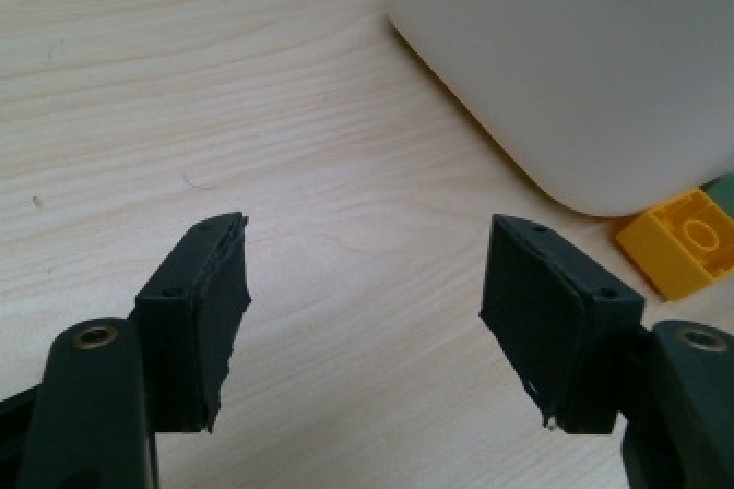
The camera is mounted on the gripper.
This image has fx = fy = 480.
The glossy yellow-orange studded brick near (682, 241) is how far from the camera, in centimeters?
approximately 17.1 centimeters
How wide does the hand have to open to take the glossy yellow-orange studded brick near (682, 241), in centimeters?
approximately 3.8 centimeters
